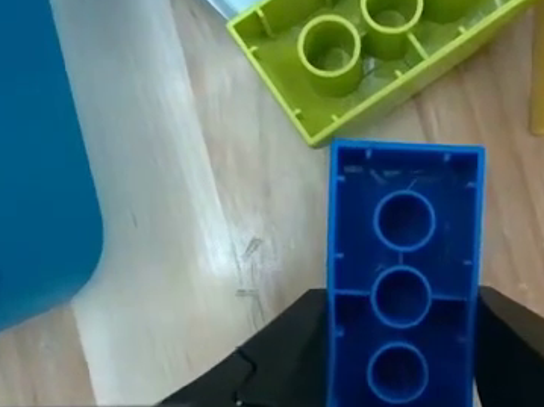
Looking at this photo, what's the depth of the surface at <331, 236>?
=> 3.6in
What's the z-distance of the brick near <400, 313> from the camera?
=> 3.6in
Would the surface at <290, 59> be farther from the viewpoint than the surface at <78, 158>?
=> Nope
